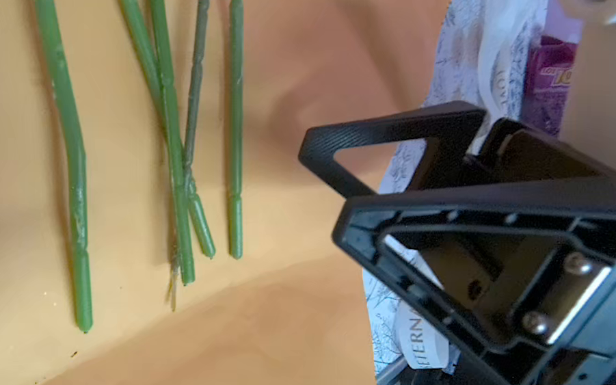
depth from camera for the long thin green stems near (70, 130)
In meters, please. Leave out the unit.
0.139
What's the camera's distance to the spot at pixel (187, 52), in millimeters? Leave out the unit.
180
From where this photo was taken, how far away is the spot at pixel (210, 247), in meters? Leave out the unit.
0.197
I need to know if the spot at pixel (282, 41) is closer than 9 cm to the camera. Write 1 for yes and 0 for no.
0
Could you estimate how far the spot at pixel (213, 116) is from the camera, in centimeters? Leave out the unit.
19.4
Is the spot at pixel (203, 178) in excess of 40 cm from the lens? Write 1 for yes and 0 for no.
0
